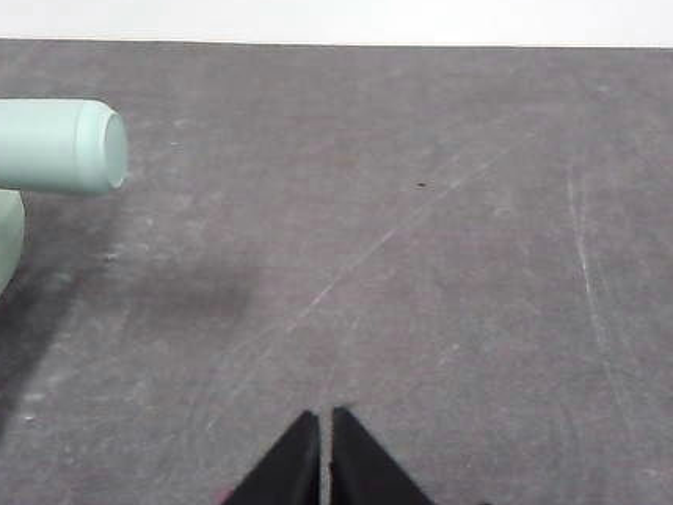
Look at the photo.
Depth reading at point column 504, row 444?
Answer:
Roughly 273 mm from the viewpoint.
Quick one: depth of point column 573, row 356?
Answer:
About 318 mm from the camera.
I want to know how far point column 667, row 355 is from the camera.
Answer:
320 mm or so.
Along the viewing direction, how far away is point column 163, row 41?
Answer:
Looks like 687 mm.
Let me check the distance from point column 163, row 41 to point column 521, row 463.
Answer:
Approximately 560 mm.
Measured from the camera, is point column 308, row 154 farther than point column 556, row 403? (Y/N)
Answer:
Y
Depth to point column 521, row 463, please.
Answer:
266 mm or so.
